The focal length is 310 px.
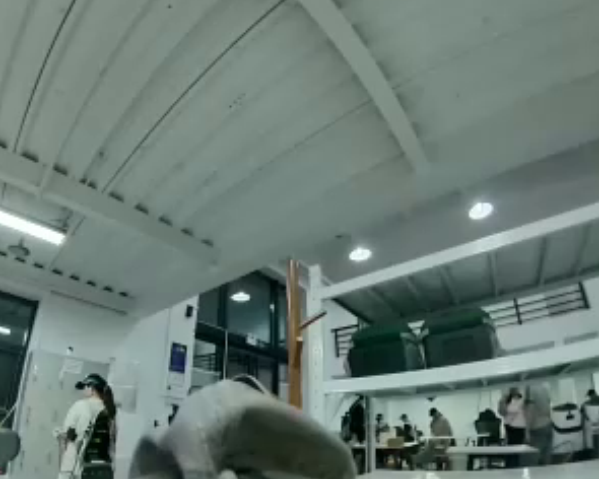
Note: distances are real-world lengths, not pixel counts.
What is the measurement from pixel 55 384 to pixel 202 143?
2711mm

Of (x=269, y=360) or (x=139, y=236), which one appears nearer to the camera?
(x=139, y=236)

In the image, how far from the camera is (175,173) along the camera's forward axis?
2.056 meters

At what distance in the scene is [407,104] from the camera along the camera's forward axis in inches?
70.61

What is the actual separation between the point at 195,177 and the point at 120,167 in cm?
52.8

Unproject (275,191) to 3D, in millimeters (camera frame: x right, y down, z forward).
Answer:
(-173, -353, 2315)

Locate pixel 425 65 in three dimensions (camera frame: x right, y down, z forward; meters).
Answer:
(0.673, -0.918, 1.599)

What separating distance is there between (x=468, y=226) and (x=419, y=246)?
0.861 metres

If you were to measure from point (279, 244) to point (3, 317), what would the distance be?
3340mm

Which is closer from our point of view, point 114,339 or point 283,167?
point 283,167

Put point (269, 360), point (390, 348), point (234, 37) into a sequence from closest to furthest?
point (390, 348) < point (234, 37) < point (269, 360)

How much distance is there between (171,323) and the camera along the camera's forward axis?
404.1cm

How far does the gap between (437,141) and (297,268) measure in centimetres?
160.3

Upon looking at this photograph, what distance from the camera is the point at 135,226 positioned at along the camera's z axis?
7.249 ft

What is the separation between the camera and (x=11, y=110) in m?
1.355

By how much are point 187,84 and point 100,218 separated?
3.961 feet

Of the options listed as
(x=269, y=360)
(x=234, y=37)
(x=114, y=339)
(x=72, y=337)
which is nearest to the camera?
(x=234, y=37)

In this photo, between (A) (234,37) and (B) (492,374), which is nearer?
(B) (492,374)

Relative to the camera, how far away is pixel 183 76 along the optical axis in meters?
1.516

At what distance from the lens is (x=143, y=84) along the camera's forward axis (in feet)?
4.923

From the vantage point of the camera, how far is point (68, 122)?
59.91 inches

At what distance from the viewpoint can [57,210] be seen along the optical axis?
210.9 centimetres

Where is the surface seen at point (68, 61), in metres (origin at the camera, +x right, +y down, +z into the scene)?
(-1.108, -1.012, 1.280)
